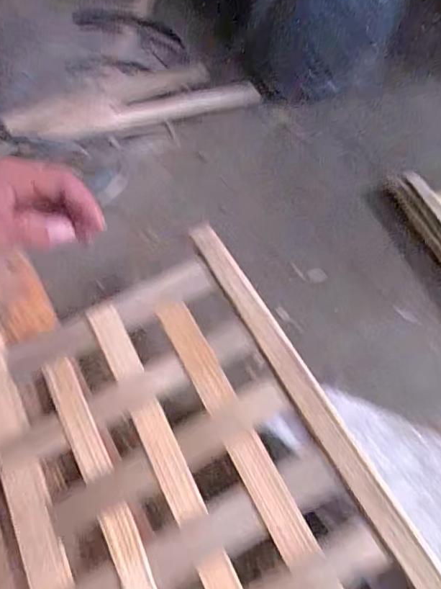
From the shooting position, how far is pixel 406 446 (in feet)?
1.12

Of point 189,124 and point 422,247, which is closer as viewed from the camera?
point 422,247

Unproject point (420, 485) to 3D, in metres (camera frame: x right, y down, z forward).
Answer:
(0.138, 0.131, 0.330)

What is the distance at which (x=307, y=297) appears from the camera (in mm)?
473

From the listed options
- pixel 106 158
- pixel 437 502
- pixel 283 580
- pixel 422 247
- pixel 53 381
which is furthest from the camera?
pixel 106 158

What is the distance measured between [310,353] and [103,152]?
35.6 centimetres

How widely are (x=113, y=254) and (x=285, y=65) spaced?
0.34 m

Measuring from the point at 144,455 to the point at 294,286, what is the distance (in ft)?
0.75

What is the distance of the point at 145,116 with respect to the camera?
0.58m

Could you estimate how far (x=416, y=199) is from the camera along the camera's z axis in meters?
0.48

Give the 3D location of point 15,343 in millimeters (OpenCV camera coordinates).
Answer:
(-172, 40, 378)

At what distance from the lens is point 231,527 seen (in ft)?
1.02

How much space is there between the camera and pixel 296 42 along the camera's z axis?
57.7 centimetres

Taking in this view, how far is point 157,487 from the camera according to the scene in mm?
325

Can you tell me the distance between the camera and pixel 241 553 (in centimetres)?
30.4

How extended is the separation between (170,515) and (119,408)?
85mm

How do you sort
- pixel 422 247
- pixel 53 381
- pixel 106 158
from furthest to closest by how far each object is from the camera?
1. pixel 106 158
2. pixel 422 247
3. pixel 53 381

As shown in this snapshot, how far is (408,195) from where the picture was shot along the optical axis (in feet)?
1.59

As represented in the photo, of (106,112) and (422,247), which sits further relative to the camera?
(106,112)

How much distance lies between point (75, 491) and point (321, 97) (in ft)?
1.81

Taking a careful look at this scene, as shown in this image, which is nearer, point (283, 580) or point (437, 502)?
point (283, 580)

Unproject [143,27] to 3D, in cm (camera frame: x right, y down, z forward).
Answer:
(-11.6, -40.1, 66.0)

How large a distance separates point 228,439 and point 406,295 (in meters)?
0.24
